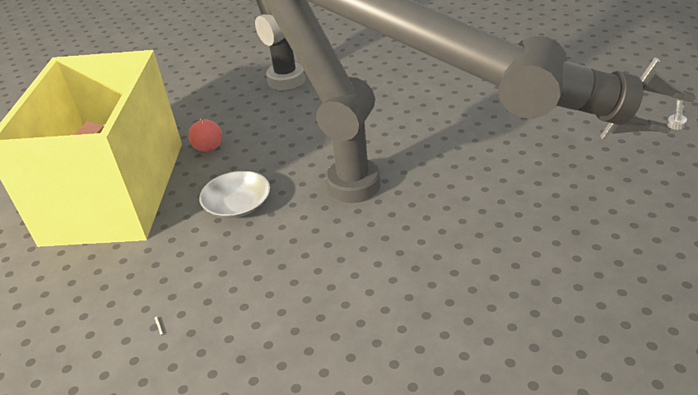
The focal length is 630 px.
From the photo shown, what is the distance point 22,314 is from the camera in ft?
3.28

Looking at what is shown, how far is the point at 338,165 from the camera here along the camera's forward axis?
113.0cm

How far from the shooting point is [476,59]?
2.713 ft

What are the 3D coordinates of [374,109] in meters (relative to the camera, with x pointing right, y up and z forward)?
(0.056, 0.195, 1.390)

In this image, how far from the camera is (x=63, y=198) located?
1.05 m

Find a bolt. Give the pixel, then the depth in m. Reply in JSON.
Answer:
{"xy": [677, 118], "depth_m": 0.874}

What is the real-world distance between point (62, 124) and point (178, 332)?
20.90 inches

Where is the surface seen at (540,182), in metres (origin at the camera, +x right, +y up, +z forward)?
(0.351, 0.028, 1.149)

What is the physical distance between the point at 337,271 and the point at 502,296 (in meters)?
0.26

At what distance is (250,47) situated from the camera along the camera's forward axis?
1.69 meters

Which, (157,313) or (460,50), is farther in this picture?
(157,313)

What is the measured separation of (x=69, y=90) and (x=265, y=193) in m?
0.46

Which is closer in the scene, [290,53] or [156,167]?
[156,167]

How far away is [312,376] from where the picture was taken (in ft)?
2.84

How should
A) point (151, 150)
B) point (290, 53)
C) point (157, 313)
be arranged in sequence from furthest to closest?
point (290, 53)
point (151, 150)
point (157, 313)

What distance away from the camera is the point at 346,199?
1140 millimetres

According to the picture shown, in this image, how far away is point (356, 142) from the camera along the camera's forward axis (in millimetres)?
1089

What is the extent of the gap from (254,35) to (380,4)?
3.109 feet
